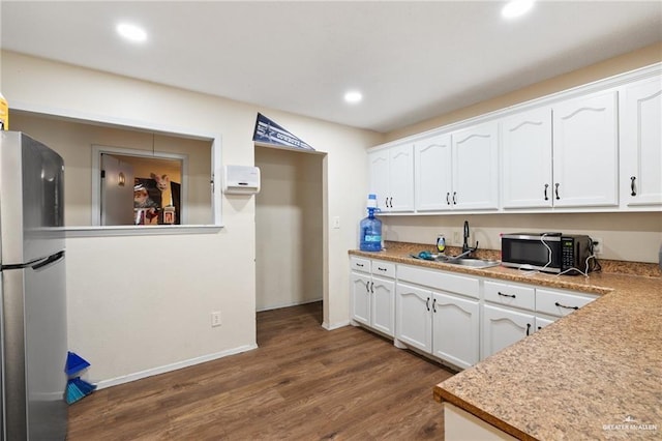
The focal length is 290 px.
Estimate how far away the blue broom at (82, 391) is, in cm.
206.6
